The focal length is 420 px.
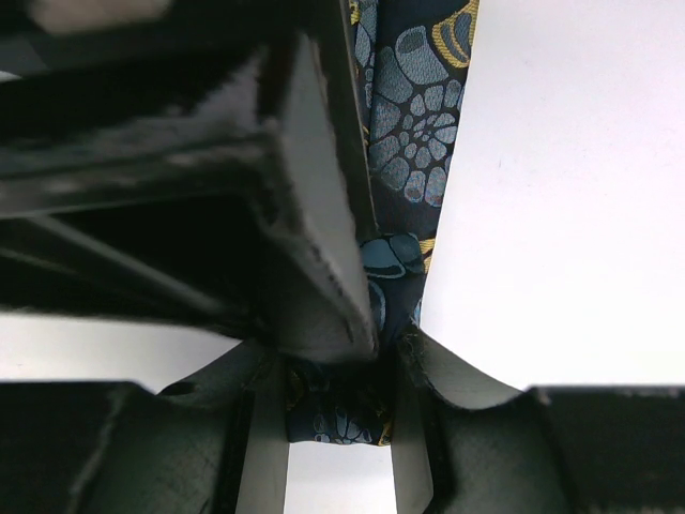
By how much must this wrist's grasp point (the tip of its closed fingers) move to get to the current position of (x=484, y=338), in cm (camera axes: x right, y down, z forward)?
(5.2, 1.1, 0.7)

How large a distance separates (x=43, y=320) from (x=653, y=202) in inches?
8.77

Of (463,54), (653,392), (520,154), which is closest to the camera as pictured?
(653,392)

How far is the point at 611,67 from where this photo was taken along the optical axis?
135 mm

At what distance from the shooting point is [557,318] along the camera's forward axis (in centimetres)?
15.5

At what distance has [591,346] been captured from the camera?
6.20 inches

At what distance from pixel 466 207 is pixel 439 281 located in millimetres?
28

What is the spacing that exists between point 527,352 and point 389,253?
7.3 cm

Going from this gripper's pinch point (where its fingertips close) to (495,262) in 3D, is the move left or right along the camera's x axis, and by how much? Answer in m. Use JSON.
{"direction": "right", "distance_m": 0.053}

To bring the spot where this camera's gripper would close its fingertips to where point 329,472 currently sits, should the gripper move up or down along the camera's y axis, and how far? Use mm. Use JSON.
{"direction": "down", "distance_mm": 70}

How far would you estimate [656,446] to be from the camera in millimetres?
33

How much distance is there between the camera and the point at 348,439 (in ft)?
0.44

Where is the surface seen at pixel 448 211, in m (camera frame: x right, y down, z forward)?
(0.034, -0.017, 0.147)

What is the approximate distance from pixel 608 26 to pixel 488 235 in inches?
2.88

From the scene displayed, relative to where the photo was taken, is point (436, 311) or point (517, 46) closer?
point (517, 46)

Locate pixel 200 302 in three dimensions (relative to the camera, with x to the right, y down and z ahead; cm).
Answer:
(-2.2, 0.6, 6.4)

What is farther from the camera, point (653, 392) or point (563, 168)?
point (563, 168)

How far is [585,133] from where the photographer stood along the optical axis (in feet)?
0.46

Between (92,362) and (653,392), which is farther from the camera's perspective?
(92,362)

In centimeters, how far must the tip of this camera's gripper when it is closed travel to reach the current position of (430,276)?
3.3

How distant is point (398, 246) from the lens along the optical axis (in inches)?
5.03

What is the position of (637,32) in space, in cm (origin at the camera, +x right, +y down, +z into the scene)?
(8.9, -7.1, 13.2)

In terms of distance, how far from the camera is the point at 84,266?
56 mm

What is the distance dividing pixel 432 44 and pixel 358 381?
98 mm

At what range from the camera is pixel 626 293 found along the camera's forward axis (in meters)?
0.15

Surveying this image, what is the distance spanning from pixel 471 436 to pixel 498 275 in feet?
0.41

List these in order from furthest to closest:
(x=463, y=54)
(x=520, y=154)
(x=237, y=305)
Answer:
(x=520, y=154) > (x=463, y=54) > (x=237, y=305)
